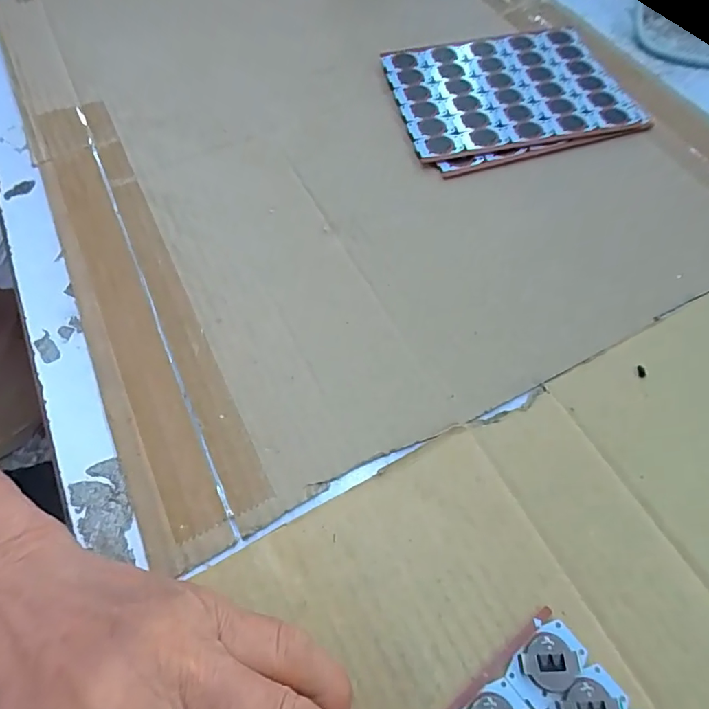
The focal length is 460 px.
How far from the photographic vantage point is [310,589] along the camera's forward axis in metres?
0.187

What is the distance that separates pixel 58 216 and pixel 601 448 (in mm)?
328

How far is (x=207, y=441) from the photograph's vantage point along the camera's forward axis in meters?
0.216

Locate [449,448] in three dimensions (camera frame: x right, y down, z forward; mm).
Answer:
(44, 43, 213)

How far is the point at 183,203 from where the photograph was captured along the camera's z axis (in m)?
0.283

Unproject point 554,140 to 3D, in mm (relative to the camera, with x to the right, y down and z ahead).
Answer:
(131, -140, 303)

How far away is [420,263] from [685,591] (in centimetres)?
18.6

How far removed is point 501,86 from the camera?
0.333 meters

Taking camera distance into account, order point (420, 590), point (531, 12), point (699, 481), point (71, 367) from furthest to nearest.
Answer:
point (531, 12) > point (71, 367) > point (699, 481) > point (420, 590)

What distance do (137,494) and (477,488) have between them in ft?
0.497

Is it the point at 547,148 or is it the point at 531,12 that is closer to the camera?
the point at 547,148

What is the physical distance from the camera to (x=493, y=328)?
23.9 cm

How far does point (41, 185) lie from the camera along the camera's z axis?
29.5 centimetres

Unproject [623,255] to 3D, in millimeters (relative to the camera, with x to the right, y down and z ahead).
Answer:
(156, -57, 267)

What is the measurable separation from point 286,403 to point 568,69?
324 millimetres

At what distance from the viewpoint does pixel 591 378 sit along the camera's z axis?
0.228 meters

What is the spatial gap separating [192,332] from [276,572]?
0.408 feet

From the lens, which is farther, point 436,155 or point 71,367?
point 436,155

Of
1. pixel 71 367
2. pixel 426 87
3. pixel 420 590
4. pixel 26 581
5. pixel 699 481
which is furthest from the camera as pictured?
pixel 426 87

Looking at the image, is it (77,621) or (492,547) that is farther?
(492,547)

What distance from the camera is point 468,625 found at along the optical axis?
0.591 ft

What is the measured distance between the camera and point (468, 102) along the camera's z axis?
0.324m

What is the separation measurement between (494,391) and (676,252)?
0.145m
